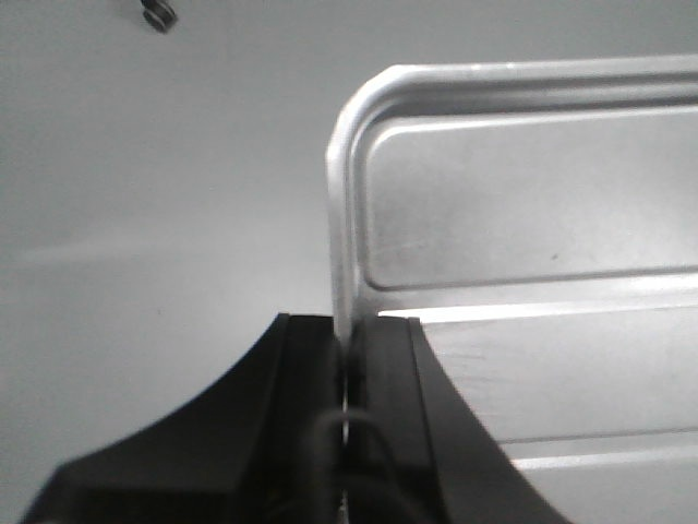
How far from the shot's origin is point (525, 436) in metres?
0.144

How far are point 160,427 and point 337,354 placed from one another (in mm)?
39

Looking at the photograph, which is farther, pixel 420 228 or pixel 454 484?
pixel 420 228

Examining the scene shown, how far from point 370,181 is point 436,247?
2.3 cm

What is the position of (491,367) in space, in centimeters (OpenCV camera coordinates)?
(4.0, 3.3, 14.0)

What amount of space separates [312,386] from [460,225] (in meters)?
0.061

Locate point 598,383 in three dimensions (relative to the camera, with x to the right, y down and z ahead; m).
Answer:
(0.070, 0.039, 0.144)

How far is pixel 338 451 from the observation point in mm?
87

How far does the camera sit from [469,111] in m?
0.125

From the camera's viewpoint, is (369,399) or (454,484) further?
(369,399)

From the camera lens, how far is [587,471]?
5.70 inches

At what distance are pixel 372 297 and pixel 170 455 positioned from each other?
0.246 feet

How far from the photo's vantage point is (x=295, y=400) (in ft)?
0.276

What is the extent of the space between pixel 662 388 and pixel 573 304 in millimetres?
35

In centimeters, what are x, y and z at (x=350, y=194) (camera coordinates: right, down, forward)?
(0.3, -1.0, 12.0)

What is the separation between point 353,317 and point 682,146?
91mm

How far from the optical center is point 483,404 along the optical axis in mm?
140

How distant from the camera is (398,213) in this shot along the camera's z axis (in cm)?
12.7

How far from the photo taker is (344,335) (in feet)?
0.361

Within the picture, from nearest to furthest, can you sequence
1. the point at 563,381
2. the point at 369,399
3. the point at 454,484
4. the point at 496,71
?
1. the point at 454,484
2. the point at 369,399
3. the point at 496,71
4. the point at 563,381

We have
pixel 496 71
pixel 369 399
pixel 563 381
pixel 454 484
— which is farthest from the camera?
pixel 563 381

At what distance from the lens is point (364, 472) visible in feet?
0.270
